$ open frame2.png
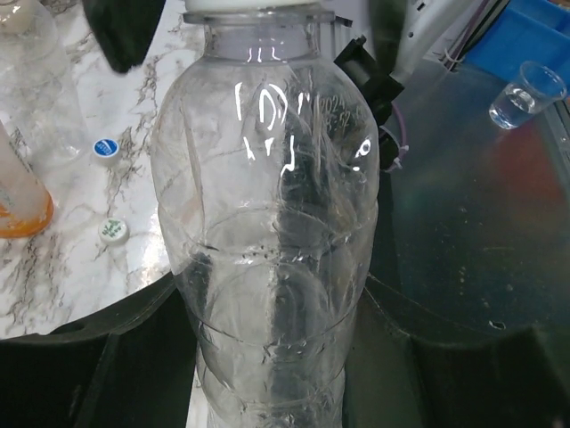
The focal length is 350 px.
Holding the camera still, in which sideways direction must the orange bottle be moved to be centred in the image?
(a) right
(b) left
(a) right
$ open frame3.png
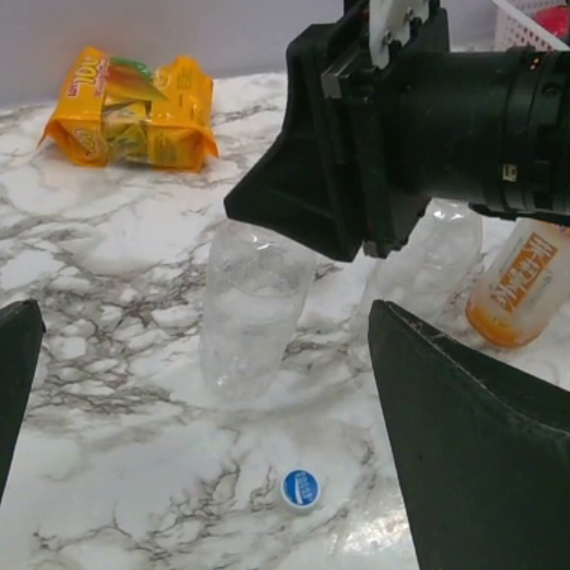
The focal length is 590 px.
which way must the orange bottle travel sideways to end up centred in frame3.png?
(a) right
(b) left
(b) left
